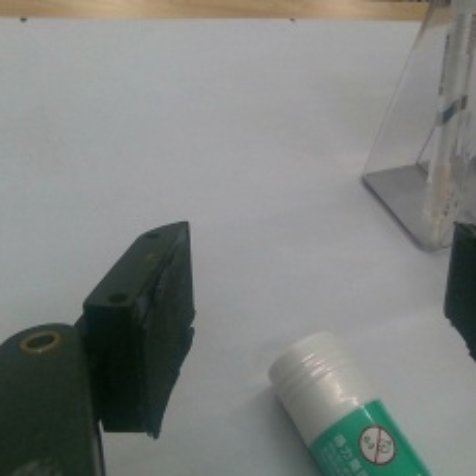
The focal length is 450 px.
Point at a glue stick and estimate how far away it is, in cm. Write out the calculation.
Location: (367, 460)
Edges: (312, 456), (383, 409)
Apparent span = sqrt((383 - 312)^2 + (456 - 409)^2) = 85 px
True span: about 2.4 cm
Distance from the camera = focal length * true span / apparent span = 450 * 2.4 / 85 = 12.7 cm
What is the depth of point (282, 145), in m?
0.25
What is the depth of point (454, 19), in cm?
16.7
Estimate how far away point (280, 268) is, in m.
0.19
